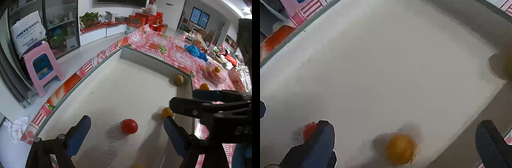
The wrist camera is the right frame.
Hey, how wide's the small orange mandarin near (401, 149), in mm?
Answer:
Approx. 24 mm
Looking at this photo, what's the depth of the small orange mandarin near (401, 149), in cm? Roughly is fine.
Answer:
Approx. 16 cm
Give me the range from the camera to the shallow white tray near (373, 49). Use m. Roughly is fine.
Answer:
Approx. 0.23 m
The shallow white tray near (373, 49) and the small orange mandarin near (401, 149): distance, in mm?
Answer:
Approx. 108 mm
